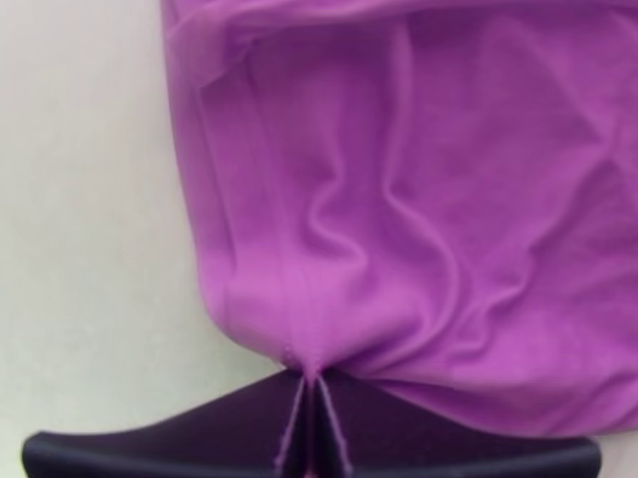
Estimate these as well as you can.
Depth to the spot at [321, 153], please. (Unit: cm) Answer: Depth: 15.4 cm.
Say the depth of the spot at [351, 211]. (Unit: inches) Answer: It's roughly 6.2 in from the lens.
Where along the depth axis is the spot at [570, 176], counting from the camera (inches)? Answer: Looks like 6.2 in.
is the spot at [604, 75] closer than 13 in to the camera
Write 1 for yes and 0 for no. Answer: 1
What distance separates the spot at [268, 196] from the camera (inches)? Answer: That's 6.1 in.
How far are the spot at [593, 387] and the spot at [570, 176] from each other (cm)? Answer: I'd say 9.6 cm.
